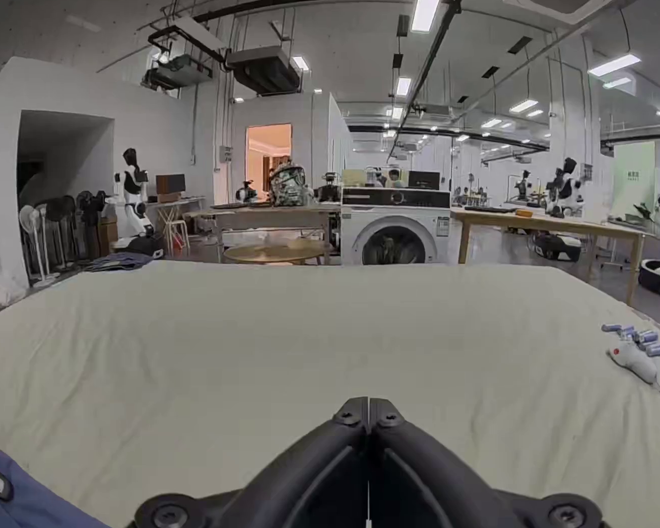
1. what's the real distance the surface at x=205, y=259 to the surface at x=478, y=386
392.8 cm
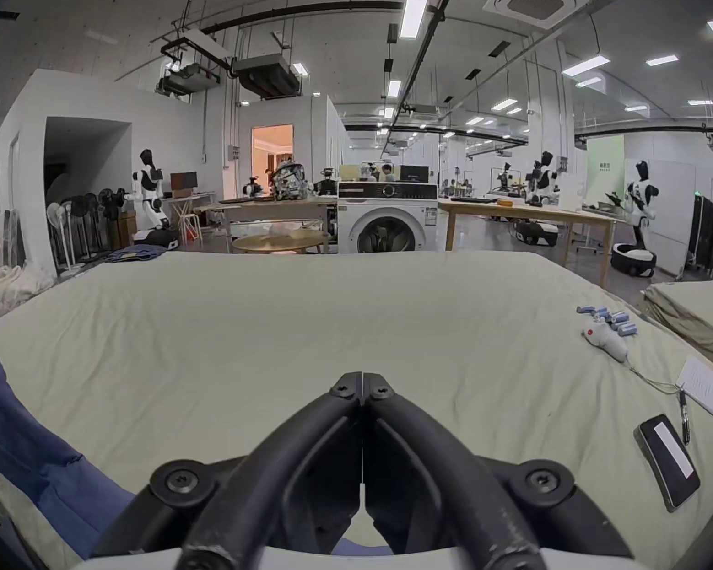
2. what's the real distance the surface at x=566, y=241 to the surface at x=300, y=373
285.6 cm
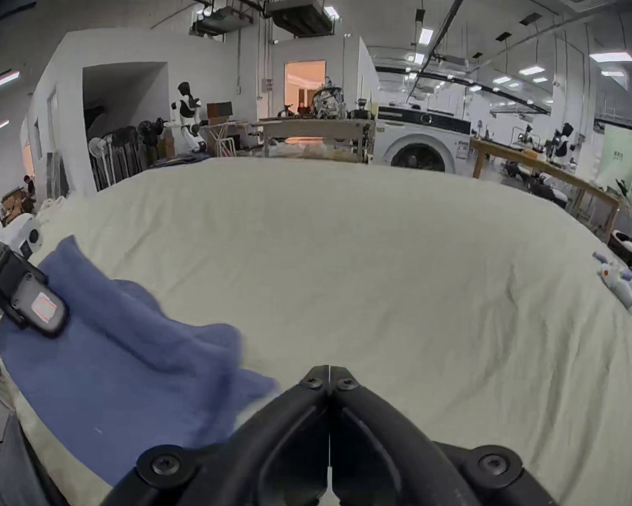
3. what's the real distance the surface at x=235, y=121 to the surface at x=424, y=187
536.9 cm
